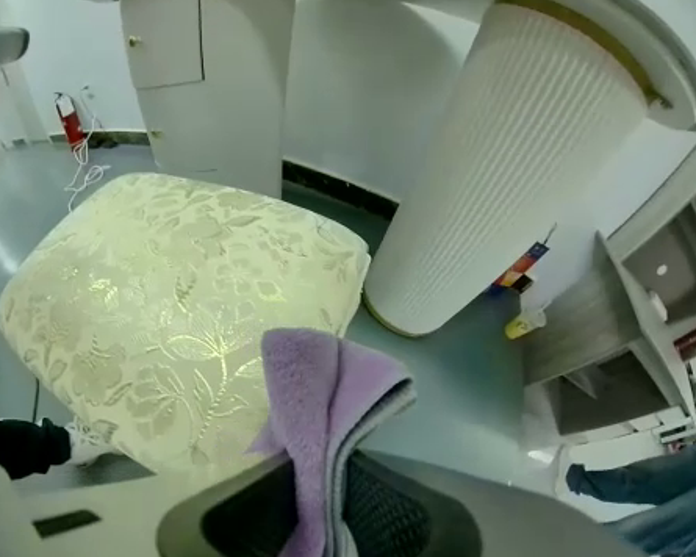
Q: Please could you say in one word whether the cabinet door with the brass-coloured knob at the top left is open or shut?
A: Shut
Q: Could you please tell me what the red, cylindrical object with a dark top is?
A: A fire extinguisher
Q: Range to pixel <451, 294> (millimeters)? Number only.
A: 520
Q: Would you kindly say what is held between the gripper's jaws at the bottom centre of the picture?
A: A purple cloth
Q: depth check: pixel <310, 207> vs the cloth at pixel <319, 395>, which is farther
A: pixel <310, 207>
